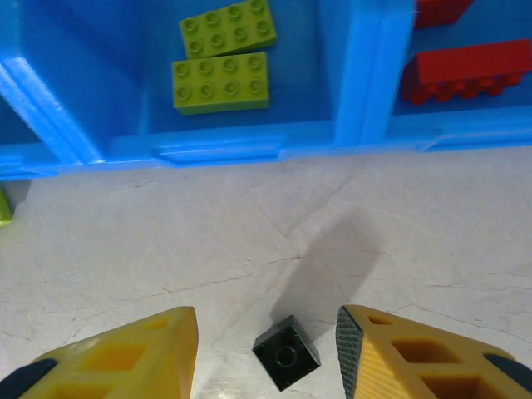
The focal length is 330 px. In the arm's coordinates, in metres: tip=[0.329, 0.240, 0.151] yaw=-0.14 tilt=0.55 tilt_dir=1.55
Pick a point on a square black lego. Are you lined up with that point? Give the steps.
Square black lego: pixel (285, 351)
Where the gripper would land: (282, 268)
Error right in the image ≈ 0.002 m
Error up in the image ≈ -0.049 m
Image right, in the arm's axes = (cos(yaw), sin(yaw)) = (cos(-0.14), sin(-0.14)) = (0.990, -0.140)
Image up, in the arm's axes = (-sin(yaw), cos(yaw)) = (0.140, 0.990)
Move = error right * image right + error up * image up = 0.002 * (0.990, -0.140) + (-0.049) * (0.140, 0.990) = (-0.005, -0.049) m
New position = tip + move = (0.329, 0.240) + (-0.005, -0.049) = (0.324, 0.191) m
Length of the move = sqrt((-0.005)^2 + (-0.049)^2) = 0.049 m
Lined up (within 0.02 m)? 0.049 >= 0.02, so no
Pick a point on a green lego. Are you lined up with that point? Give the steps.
Green lego: pixel (238, 28)
Where the gripper would land: (282, 268)
Error right in the image ≈ -0.025 m
Error up in the image ≈ 0.164 m
Image right, in the arm's axes = (cos(yaw), sin(yaw)) = (cos(-0.14), sin(-0.14)) = (0.990, -0.140)
Image up, in the arm's axes = (-sin(yaw), cos(yaw)) = (0.140, 0.990)
Move = error right * image right + error up * image up = -0.025 * (0.990, -0.140) + 0.164 * (0.140, 0.990) = (-0.002, 0.166) m
New position = tip + move = (0.329, 0.240) + (-0.002, 0.166) = (0.327, 0.406) m
Length of the move = sqrt((-0.002)^2 + 0.166^2) = 0.166 m
Lined up (within 0.02 m)? 0.166 >= 0.02, so no
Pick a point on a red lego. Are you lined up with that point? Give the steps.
Red lego: pixel (466, 72)
Where the gripper would land: (282, 268)
Error right in the image ≈ 0.112 m
Error up in the image ≈ 0.116 m
Image right, in the arm's axes = (cos(yaw), sin(yaw)) = (cos(-0.14), sin(-0.14)) = (0.990, -0.140)
Image up, in the arm's axes = (-sin(yaw), cos(yaw)) = (0.140, 0.990)
Move = error right * image right + error up * image up = 0.112 * (0.990, -0.140) + 0.116 * (0.140, 0.990) = (0.127, 0.099) m
New position = tip + move = (0.329, 0.240) + (0.127, 0.099) = (0.456, 0.339) m
Length of the move = sqrt(0.127^2 + 0.099^2) = 0.161 m
Lined up (within 0.02 m)? 0.161 >= 0.02, so no
